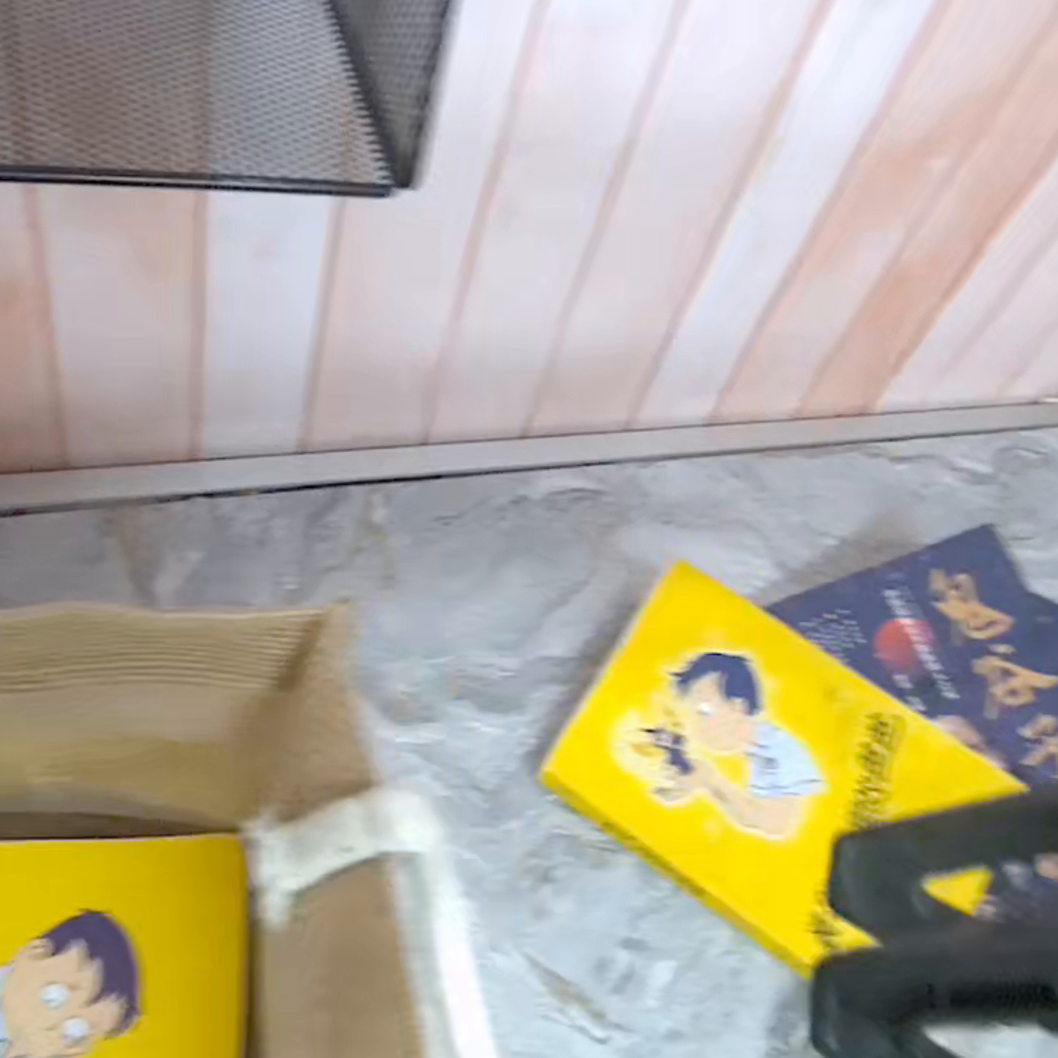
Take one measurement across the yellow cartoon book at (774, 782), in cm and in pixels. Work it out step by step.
True size ~ 14.2 cm
Edges: (700, 895), (849, 670)
Size in pixels = sqrt((849 - 700)**2 + (895 - 670)**2) = 270 px
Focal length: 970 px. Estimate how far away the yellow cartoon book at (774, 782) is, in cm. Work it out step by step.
Distance from the camera = focal length * true size / size in pixels = 970 * 14.2 / 270 = 51.0 cm
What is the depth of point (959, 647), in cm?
54.8
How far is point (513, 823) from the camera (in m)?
0.47
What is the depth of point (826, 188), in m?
0.53
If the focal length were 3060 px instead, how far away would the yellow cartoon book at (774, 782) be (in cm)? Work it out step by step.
Distance from the camera = focal length * true size / size in pixels = 3060 * 14.2 / 270 = 160.9 cm
